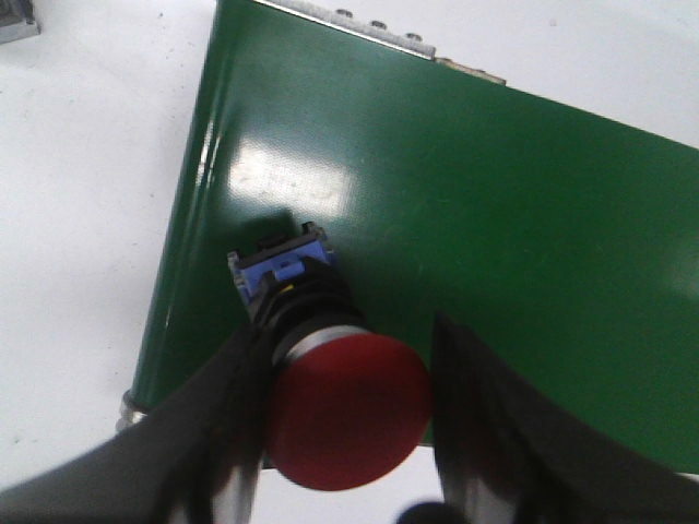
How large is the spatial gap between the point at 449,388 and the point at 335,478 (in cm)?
3.3

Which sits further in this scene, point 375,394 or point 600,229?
point 600,229

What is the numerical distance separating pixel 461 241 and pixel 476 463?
0.434ft

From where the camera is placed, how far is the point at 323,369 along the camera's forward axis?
0.368ft

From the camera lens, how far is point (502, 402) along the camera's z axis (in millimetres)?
87

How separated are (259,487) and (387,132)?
20.1 cm

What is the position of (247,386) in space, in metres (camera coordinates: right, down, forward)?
(-0.019, 0.028, 0.099)

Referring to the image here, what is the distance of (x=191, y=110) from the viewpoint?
9.82 inches

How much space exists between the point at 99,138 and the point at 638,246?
24.5cm

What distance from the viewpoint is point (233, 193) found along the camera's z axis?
19.3 cm

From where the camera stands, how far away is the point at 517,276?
22.8 centimetres

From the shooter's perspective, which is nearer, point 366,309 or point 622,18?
point 366,309

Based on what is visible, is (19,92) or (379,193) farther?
(19,92)

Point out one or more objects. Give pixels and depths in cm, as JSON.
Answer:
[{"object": "white tabletop", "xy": [87, 219], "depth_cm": 24.6}, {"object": "red button", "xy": [346, 408], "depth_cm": 11.5}, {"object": "green conveyor belt", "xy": [481, 207], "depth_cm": 21.9}]

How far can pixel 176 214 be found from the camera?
0.194m

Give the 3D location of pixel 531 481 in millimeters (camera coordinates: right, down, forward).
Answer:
(24, 33, 73)

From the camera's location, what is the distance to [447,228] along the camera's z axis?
0.217 metres

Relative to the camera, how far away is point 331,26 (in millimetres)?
193
